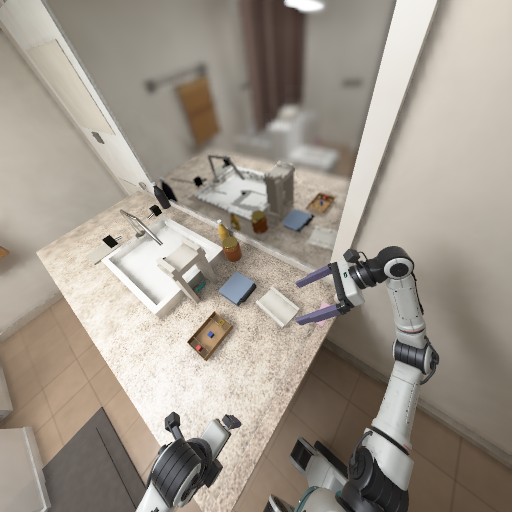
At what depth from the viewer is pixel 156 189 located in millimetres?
1519

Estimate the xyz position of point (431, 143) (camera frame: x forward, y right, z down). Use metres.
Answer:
(0.438, 0.392, -0.251)

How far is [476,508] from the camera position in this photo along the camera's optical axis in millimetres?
1049

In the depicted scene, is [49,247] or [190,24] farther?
[49,247]

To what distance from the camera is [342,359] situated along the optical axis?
156.4 cm

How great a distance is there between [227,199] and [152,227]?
26.85 inches

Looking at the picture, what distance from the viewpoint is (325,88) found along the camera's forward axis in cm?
47.6

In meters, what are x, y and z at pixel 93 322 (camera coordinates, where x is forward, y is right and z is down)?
(1.054, -0.873, 0.357)

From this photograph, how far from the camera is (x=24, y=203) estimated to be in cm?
184.4

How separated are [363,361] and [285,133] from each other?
1606 mm

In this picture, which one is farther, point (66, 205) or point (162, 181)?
point (66, 205)

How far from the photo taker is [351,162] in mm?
554

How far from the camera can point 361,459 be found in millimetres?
438

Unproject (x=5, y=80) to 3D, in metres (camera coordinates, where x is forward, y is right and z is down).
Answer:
(1.512, -1.931, -1.353)

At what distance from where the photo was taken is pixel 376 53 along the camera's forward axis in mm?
388

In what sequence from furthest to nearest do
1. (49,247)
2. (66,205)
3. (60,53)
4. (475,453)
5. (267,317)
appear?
(66,205) > (49,247) > (475,453) > (60,53) > (267,317)

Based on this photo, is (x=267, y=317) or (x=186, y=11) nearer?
(x=186, y=11)

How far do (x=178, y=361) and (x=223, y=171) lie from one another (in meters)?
0.89

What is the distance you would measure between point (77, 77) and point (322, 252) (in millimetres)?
1714

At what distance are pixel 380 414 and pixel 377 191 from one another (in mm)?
591

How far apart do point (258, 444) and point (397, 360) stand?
1.711 ft

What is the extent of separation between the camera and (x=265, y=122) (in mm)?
632

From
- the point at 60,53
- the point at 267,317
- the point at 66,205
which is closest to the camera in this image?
the point at 267,317
